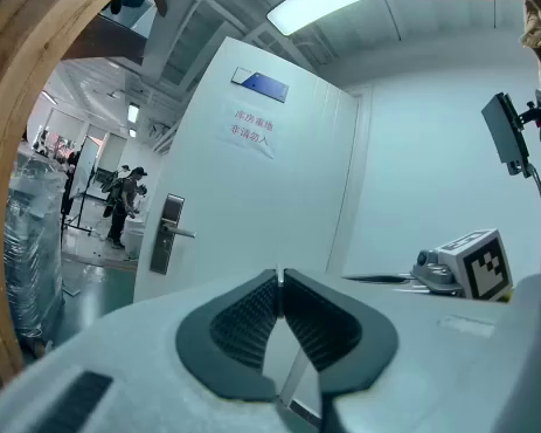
Q1. Could you figure out which of the spot at (158, 128) and the spot at (222, 93) is farther away?
1: the spot at (222, 93) 2: the spot at (158, 128)
A1. 2

Q2. Could you figure out which of the spot at (365, 131) and the spot at (259, 112) is farther away?
1: the spot at (365, 131) 2: the spot at (259, 112)
A2. 1

Q3. Could you figure out which of the spot at (376, 197) and the lock at pixel (168, 232) is farther away?
1: the lock at pixel (168, 232) 2: the spot at (376, 197)
A3. 2

Q4. How far is the spot at (248, 197) from me, looking through this camera?
1: 76.6 cm 2: 248.5 cm 3: 42.5 cm 4: 138.0 cm
A4. 1

Q5. how far the spot at (222, 93) from the spot at (188, 121)
1: 20.9 cm 2: 37.9 cm
A5. 1

Q6. How far is the spot at (376, 197) away from the lock at pixel (168, 232)?
1: 161.5 cm 2: 96.3 cm
A6. 2

Q7. Determine the distance from the spot at (248, 197) to the spot at (365, 131).
1: 75.8 cm 2: 143.6 cm
A7. 1

